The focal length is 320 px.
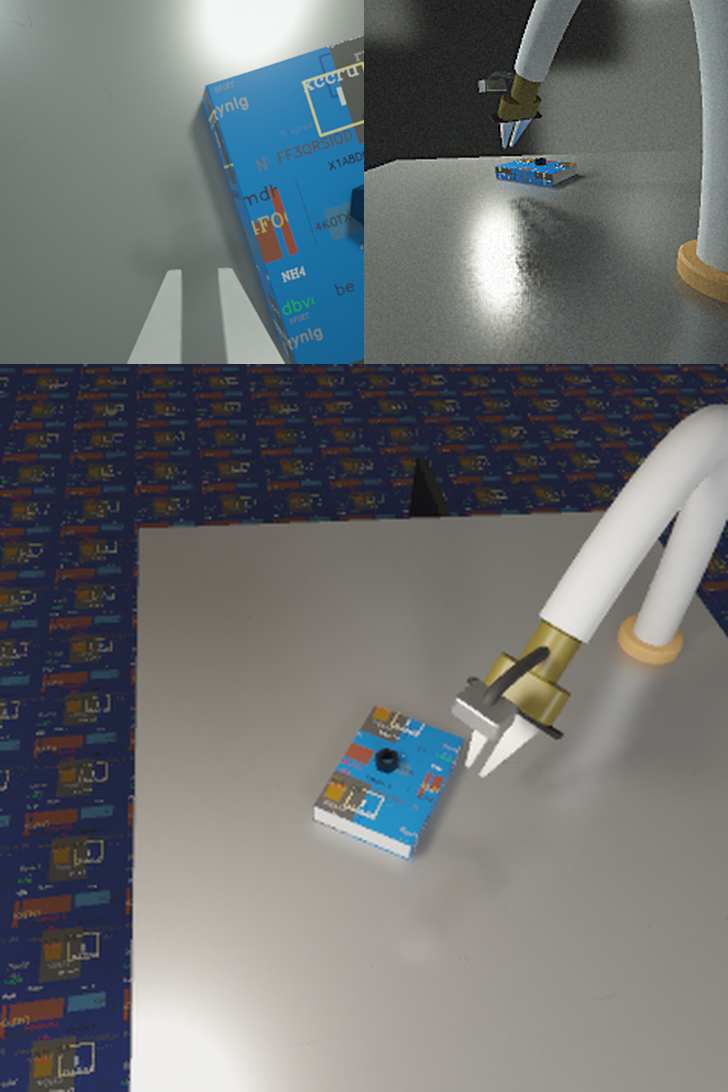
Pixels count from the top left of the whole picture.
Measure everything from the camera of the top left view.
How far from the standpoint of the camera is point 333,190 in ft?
0.575

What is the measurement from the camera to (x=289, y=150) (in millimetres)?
175

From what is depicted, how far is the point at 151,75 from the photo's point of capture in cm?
20.4

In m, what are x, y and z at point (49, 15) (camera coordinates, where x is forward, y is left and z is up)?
(0.204, 0.083, 0.105)

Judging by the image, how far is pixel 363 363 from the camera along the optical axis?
0.204 m

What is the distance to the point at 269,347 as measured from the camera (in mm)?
88

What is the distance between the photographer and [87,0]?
0.668ft

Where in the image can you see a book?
(307, 182)

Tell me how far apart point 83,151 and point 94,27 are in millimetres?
80

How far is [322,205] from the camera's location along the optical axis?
0.175m

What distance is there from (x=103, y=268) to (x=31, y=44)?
0.149 metres

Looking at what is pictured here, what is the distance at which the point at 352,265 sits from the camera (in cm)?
17.5

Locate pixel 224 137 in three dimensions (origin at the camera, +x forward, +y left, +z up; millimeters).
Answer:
(175, -24, 24)
